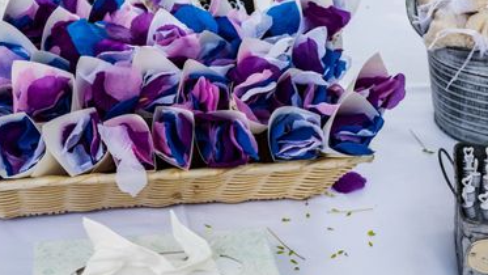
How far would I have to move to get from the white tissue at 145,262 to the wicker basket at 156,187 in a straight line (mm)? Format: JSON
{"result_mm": 138}

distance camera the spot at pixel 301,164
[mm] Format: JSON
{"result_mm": 1151}

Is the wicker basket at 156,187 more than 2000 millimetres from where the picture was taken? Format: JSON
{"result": false}

